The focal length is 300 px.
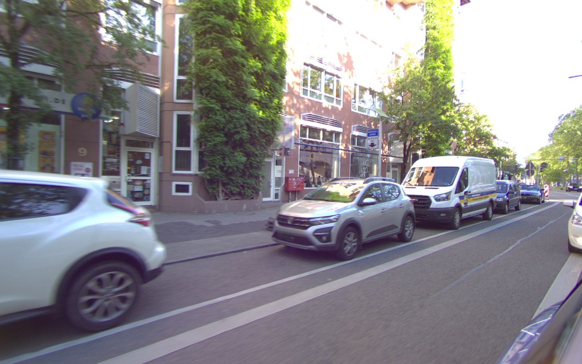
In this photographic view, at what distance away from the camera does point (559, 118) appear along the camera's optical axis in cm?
6975

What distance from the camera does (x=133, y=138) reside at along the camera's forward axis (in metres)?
11.5

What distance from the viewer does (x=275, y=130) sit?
13717 mm

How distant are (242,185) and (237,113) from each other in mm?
3084

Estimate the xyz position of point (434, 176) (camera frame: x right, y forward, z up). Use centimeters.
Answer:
(546, 1170, 19)

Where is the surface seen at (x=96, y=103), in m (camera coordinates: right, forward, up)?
(-5.49, 8.52, 2.14)

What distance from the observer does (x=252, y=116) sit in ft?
39.5

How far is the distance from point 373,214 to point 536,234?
18.7ft

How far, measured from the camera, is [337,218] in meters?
5.80

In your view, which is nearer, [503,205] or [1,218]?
[1,218]

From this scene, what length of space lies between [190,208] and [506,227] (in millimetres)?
10916

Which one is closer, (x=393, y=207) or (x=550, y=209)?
(x=393, y=207)

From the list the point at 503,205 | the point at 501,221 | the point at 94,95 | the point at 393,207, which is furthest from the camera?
the point at 503,205

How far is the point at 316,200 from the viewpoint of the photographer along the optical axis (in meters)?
6.47

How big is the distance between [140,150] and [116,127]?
116cm

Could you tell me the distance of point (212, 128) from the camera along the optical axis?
11250 mm

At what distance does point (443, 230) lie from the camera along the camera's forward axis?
9.35 meters

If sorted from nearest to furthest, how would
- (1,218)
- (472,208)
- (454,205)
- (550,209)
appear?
(1,218)
(454,205)
(472,208)
(550,209)

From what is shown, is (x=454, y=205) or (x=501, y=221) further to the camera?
(x=501, y=221)

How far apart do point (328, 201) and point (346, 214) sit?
1.81ft

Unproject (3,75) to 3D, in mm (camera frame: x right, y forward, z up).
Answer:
(-5332, 5547, 1907)

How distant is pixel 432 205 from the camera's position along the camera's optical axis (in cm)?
953

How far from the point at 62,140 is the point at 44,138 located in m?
0.48
